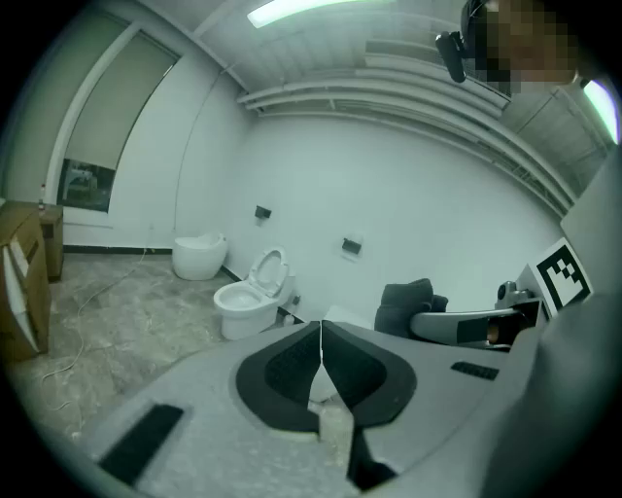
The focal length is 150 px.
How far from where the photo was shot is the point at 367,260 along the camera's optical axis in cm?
135.3

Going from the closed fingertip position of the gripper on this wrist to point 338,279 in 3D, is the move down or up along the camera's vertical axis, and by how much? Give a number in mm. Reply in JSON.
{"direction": "down", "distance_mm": 249}

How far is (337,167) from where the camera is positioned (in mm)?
1474

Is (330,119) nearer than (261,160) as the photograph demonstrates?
Yes

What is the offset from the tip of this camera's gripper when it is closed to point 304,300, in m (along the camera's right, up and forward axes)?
(-0.136, -0.500, 1.439)

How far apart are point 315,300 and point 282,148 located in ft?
6.42

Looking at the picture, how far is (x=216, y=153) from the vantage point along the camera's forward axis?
1.72 m

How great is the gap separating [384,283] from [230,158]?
2774 mm

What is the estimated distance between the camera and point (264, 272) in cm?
132.2

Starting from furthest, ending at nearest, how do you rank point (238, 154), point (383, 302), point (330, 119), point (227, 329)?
point (238, 154) > point (330, 119) > point (227, 329) > point (383, 302)

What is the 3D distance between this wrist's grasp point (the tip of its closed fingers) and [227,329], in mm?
1288

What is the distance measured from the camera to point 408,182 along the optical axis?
4.060 ft

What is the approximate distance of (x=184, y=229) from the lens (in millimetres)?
1743

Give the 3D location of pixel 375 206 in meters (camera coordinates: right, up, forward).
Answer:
(0.573, 0.413, 1.342)

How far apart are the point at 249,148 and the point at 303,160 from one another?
3.590ft

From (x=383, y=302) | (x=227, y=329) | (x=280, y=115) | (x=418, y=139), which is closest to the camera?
(x=383, y=302)

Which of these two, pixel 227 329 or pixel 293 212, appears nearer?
pixel 227 329

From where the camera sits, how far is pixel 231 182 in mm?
2013

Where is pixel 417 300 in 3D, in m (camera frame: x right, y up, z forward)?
(0.101, -0.051, 0.126)

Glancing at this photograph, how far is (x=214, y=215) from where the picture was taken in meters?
2.10

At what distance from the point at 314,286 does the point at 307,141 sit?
1.75 metres

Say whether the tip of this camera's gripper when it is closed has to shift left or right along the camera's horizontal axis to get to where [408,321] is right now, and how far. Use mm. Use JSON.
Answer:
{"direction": "right", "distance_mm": 85}

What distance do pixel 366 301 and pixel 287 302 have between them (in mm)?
876

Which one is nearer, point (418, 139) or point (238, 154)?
point (418, 139)

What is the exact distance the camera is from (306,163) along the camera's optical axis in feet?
5.24

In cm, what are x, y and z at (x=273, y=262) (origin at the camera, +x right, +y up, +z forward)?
(-39.7, -12.0, 132.9)

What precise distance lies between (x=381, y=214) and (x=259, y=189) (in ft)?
5.01
